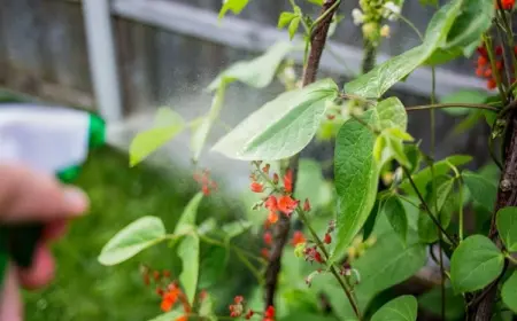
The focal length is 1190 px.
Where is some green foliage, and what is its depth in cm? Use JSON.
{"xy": [279, 125], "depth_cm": 81.9}
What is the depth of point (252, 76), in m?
1.062
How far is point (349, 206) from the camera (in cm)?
80.2
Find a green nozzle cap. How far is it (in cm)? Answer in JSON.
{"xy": [97, 131], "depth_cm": 74.7}
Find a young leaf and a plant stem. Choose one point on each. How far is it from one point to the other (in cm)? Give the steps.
Young leaf: pixel (354, 178), depth ≈ 81.2 cm
Plant stem: pixel (452, 106), depth ≈ 86.1 cm
Difference in the image plane ≈ 9.1 cm
Depth difference = 86.1 - 81.2 = 4.9 cm
Distance = √(difference in the image plane² + depth difference²) = √(9.1² + 4.9²) = 10.3 cm
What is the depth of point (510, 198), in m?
0.877
